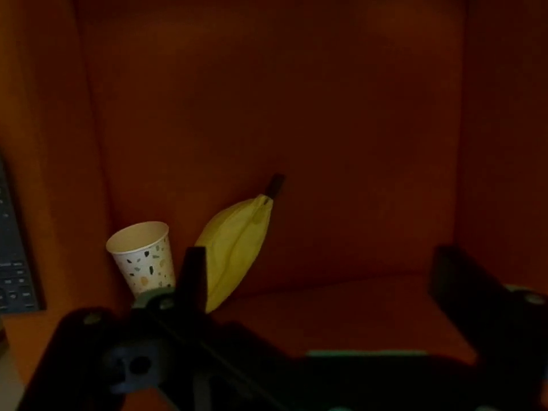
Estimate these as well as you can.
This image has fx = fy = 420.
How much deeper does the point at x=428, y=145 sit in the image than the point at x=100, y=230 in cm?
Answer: 12.1 centimeters
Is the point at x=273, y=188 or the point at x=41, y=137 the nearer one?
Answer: the point at x=41, y=137
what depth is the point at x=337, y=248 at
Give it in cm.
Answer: 68.6 centimeters
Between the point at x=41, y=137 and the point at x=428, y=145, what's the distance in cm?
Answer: 54.4 centimeters
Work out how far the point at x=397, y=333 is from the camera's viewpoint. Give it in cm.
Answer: 59.8 centimeters
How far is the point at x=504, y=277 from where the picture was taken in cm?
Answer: 62.9 centimeters
